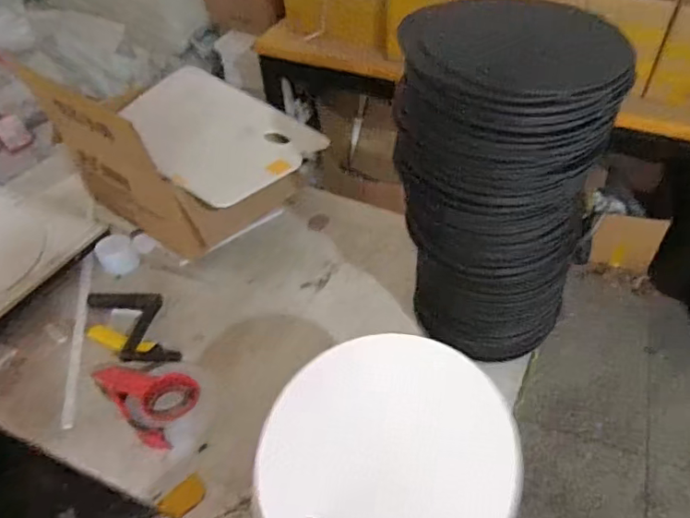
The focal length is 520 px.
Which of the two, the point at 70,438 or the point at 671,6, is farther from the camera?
the point at 671,6

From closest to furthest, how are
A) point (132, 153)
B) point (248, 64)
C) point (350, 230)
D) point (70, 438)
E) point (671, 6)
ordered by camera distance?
point (70, 438) → point (132, 153) → point (350, 230) → point (671, 6) → point (248, 64)

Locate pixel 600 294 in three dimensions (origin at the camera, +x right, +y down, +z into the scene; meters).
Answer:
(1.016, 0.140, 1.927)

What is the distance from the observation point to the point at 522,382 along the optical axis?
32.46 inches

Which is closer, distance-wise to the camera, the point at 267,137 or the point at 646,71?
the point at 267,137

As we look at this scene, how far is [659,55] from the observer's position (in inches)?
54.95

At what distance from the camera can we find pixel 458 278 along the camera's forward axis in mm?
740

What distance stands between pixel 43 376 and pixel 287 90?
4.804 feet

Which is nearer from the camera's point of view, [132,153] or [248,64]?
[132,153]

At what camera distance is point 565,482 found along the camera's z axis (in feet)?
4.609

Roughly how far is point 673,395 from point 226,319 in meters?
1.492

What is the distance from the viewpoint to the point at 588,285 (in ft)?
6.398

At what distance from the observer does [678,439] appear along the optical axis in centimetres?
149.4

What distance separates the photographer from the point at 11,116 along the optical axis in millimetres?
1792

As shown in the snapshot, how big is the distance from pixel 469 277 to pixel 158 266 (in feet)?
2.068

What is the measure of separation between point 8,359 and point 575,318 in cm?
176.7

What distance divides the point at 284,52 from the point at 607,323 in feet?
5.128

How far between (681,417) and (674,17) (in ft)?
3.982

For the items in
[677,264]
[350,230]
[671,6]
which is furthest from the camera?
[677,264]

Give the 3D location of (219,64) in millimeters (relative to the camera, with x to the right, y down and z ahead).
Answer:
(-524, -837, 2359)

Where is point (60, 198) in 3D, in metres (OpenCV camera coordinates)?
(-0.597, -0.129, 1.218)

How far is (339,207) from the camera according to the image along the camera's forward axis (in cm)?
112.3

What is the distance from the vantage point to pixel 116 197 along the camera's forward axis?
108.8 centimetres
